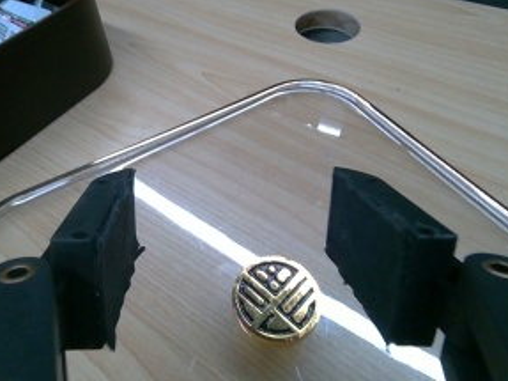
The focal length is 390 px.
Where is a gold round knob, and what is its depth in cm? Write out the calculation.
Pixel: (277, 291)
Opposite edges: (234, 299), (319, 299)
Apparent size = 319 - 234 = 85 px
Physical size: about 3.1 cm
Depth = focal length * physical size / apparent size = 390 * 3.1 / 85 = 14.2 cm
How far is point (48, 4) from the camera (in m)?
0.296
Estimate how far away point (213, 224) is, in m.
0.199
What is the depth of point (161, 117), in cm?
25.4
